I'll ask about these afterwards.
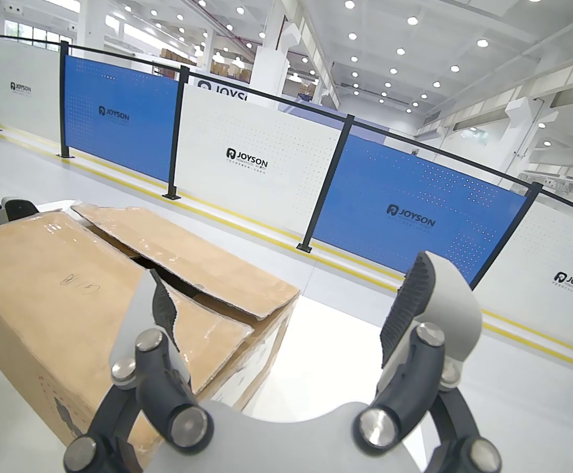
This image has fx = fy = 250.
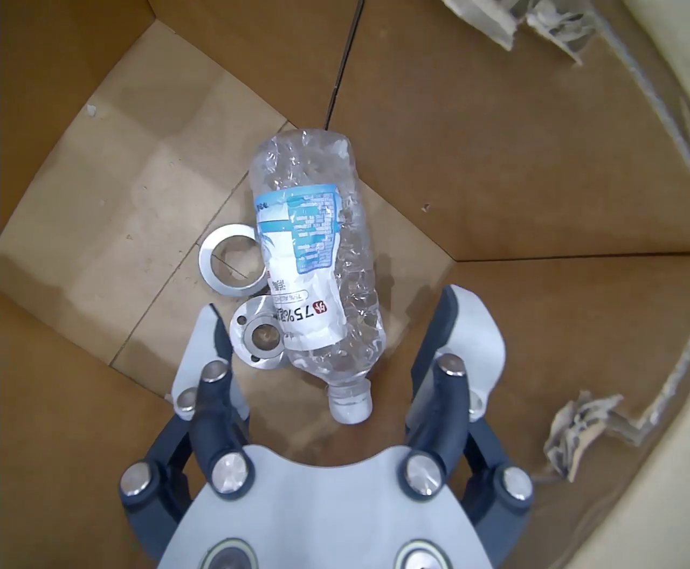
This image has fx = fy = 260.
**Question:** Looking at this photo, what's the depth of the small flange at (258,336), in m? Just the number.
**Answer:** 0.19

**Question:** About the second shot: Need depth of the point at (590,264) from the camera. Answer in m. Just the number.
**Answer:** 0.12

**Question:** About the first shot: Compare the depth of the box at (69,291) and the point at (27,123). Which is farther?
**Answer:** point at (27,123)

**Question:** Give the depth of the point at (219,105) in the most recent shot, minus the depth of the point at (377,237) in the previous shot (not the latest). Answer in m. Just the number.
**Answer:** -2.04

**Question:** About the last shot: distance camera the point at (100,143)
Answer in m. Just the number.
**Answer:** 0.17

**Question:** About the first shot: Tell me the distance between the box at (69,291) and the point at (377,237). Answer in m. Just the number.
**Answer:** 2.21

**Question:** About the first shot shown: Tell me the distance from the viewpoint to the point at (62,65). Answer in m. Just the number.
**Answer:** 2.35

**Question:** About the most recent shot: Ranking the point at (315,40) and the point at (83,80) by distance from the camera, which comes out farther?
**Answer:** point at (83,80)

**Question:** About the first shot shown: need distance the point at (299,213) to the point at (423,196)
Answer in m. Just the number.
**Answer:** 1.05

